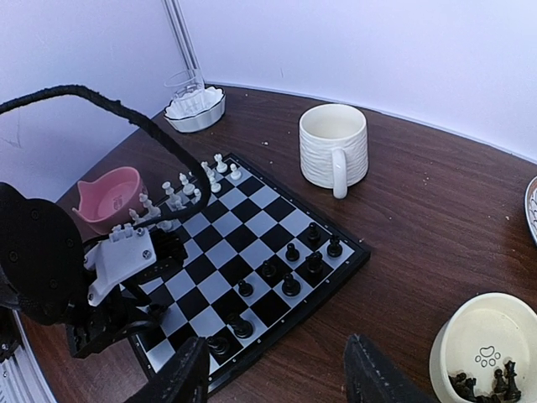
the black pawn @ 291,285 ahead of fingertips along the gripper's axis:
156 millimetres.
the board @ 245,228 approach depth from fingertips:
250 millimetres.
the board L-R distance from jaws:
Left by 37 millimetres.
L/R of the black pawn @ 291,285 w.r.t. gripper:
Right.
